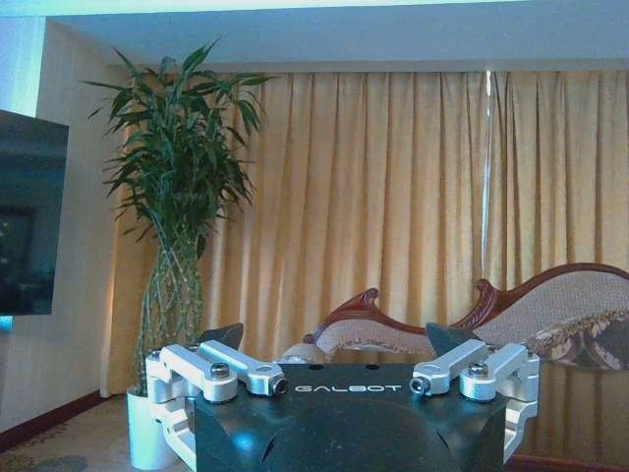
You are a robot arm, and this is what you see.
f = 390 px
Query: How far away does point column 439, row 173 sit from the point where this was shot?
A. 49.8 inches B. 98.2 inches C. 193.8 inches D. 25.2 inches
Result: B
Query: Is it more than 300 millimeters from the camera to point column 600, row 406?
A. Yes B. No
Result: A
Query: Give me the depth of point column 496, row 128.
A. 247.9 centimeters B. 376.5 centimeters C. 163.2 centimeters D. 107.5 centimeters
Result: A
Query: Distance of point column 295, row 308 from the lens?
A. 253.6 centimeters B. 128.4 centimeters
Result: A
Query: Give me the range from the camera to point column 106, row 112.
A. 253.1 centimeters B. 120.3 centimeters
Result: A
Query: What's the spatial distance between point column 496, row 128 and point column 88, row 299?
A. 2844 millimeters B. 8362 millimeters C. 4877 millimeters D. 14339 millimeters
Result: A
